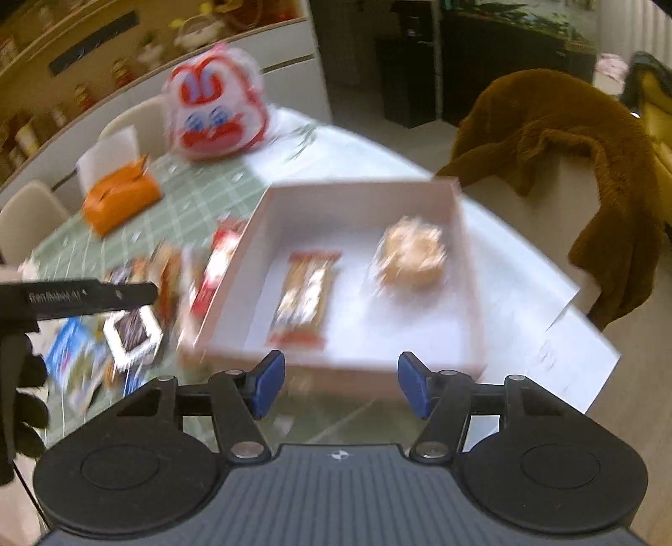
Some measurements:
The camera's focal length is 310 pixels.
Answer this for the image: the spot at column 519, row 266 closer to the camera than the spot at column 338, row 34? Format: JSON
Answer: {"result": true}
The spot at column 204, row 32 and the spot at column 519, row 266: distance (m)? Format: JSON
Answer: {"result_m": 1.516}
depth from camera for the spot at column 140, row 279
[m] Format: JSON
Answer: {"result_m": 0.328}
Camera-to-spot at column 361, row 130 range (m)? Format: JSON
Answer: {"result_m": 2.159}
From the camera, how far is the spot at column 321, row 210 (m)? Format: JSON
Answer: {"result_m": 0.339}
